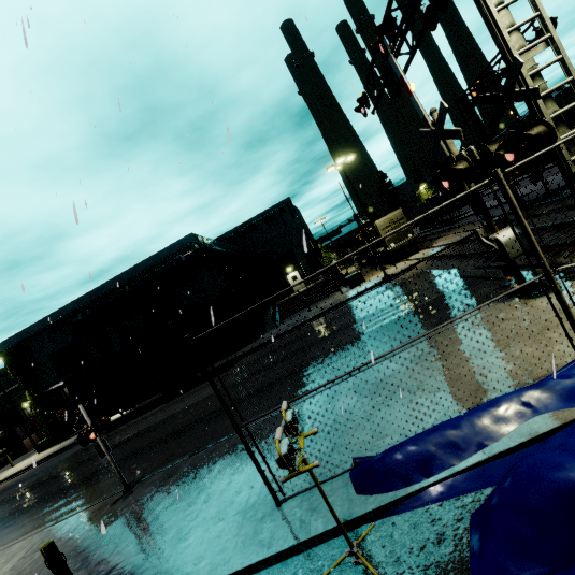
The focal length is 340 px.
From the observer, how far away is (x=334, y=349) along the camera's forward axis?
556 inches

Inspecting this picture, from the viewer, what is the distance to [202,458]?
30.1 feet

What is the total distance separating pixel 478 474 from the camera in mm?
4181

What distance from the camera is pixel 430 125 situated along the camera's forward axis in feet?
30.1

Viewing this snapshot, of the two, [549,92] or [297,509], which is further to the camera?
[549,92]

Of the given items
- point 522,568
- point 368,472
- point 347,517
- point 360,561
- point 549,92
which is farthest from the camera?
point 549,92

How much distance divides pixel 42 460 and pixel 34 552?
923 inches

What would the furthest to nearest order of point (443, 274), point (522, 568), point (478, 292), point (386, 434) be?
point (443, 274), point (478, 292), point (386, 434), point (522, 568)

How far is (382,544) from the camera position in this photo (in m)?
3.98

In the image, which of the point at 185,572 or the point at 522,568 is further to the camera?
the point at 185,572

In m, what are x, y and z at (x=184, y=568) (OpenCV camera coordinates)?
(-1.59, 4.31, 5.15)

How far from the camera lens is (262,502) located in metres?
5.77

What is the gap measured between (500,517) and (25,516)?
18.3 m

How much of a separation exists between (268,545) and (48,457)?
1215 inches

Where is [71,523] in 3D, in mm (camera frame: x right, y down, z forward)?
(-6107, 6696, 9489)

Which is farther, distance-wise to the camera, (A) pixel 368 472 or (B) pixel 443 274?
(B) pixel 443 274

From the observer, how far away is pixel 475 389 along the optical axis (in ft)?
19.0

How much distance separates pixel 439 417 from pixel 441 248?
2124 centimetres

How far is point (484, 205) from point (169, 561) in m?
10.0

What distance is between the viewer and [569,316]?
16.5 ft

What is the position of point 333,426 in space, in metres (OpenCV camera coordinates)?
(0.96, 2.91, 7.12)

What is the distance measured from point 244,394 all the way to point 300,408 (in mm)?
6178

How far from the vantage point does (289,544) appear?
4519 mm
